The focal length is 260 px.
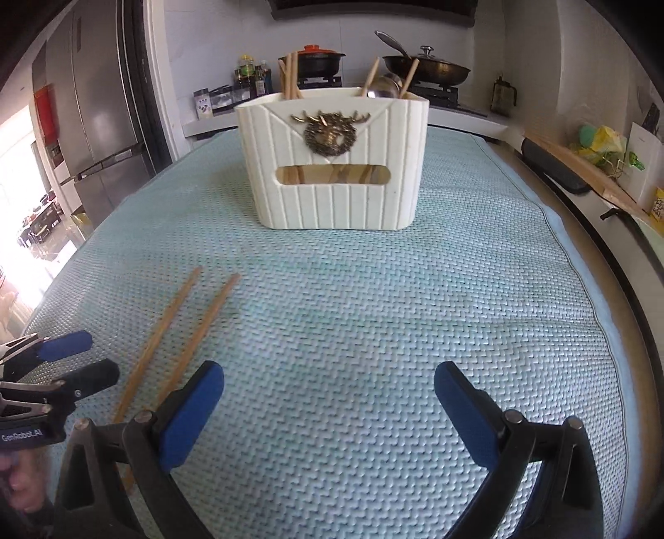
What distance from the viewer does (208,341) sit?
161 millimetres

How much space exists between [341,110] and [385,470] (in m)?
0.23

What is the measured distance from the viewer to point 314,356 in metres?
0.15

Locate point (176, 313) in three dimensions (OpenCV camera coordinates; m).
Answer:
(-0.124, 0.022, 0.183)

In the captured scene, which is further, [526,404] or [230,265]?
[230,265]

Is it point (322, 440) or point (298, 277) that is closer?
point (322, 440)

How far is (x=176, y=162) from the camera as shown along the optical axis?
0.49 meters

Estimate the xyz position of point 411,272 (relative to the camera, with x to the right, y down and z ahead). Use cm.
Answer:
(6.7, -1.2, 19.7)

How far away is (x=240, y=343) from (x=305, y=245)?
10.4 cm

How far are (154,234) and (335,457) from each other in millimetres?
319

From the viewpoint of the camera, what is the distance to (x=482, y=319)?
16.6 cm

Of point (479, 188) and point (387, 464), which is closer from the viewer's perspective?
point (387, 464)

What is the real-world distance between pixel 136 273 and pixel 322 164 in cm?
22.5

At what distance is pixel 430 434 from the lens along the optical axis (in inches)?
4.57

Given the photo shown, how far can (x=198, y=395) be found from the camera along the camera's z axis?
0.08 m

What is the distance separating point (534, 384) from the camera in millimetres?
122

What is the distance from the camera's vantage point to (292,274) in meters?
0.20
